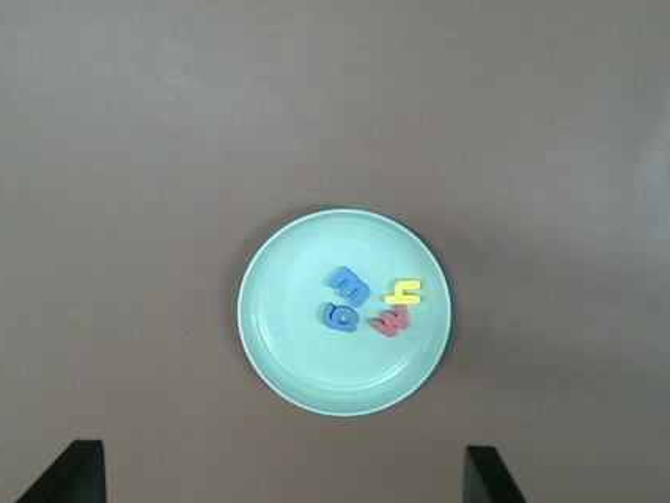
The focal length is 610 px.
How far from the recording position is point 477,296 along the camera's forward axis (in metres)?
0.597

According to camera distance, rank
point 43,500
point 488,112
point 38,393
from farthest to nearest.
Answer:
point 38,393 → point 488,112 → point 43,500

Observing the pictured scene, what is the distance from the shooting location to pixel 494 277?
0.594 metres

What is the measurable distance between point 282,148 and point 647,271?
372mm

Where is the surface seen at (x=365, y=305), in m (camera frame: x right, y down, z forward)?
(0.029, 0.052, 0.592)

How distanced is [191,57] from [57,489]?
49.8 centimetres

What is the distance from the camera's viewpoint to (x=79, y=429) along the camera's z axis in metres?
0.614

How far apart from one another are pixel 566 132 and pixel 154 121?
15.25 inches

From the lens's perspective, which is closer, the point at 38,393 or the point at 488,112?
the point at 488,112

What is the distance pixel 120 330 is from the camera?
1.965ft

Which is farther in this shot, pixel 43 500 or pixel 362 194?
pixel 362 194

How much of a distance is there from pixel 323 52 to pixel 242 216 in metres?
0.170

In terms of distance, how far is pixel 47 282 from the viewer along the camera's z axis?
1.939 feet

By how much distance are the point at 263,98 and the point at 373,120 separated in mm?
105

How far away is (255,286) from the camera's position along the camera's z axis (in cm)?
57.9

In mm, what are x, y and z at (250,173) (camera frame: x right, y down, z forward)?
(-80, -74, 577)

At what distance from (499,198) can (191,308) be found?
12.45 inches

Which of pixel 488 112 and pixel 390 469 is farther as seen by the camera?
pixel 390 469

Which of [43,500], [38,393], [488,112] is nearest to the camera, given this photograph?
[43,500]

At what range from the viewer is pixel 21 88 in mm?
562

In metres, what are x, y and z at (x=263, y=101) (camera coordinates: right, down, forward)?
(-0.067, -0.140, 0.567)

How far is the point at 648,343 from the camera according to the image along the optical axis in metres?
0.606

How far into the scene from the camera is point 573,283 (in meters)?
0.596
